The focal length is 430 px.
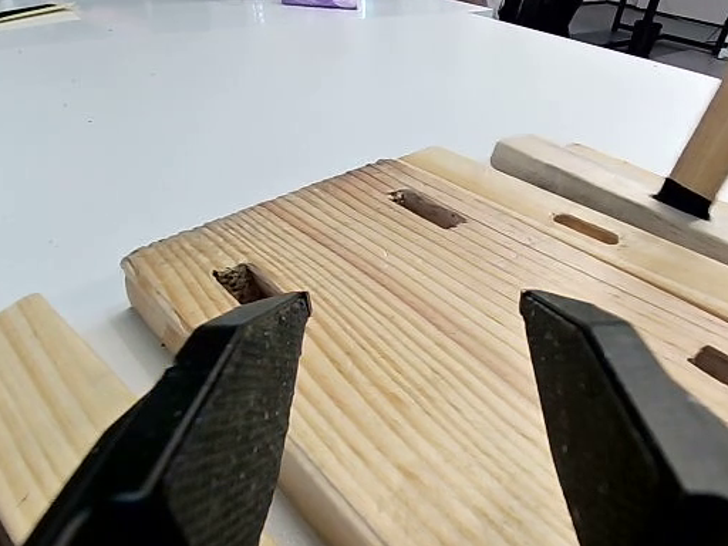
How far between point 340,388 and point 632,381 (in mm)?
85

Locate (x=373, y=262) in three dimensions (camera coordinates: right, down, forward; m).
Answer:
(0.004, -0.004, 0.176)

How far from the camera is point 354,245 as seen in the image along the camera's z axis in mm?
185

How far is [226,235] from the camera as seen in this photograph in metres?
0.19

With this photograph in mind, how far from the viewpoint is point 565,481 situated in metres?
0.07

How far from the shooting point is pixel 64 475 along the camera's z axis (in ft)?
0.37

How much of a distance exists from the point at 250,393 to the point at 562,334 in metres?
0.05

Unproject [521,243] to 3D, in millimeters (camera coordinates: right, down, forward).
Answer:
(70, -13, 187)

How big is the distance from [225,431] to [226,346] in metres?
0.01

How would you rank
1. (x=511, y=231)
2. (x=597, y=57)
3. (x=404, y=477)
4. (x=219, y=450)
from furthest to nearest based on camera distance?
(x=597, y=57) → (x=511, y=231) → (x=404, y=477) → (x=219, y=450)

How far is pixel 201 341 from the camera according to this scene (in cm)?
7.1

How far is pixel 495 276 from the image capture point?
168 millimetres

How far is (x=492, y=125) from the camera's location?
354 millimetres

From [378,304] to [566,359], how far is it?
0.09 meters

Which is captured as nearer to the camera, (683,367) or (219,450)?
(219,450)

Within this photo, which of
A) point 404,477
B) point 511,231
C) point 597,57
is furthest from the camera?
point 597,57

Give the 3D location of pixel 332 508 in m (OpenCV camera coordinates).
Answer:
(-0.007, 0.057, 0.105)

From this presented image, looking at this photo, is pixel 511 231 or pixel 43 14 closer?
pixel 511 231

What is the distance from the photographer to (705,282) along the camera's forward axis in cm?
17.1

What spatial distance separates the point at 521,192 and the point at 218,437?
20.8 centimetres

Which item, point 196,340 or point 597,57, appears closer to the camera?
point 196,340

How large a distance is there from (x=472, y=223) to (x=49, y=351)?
0.546 feet

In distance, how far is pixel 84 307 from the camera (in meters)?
0.19
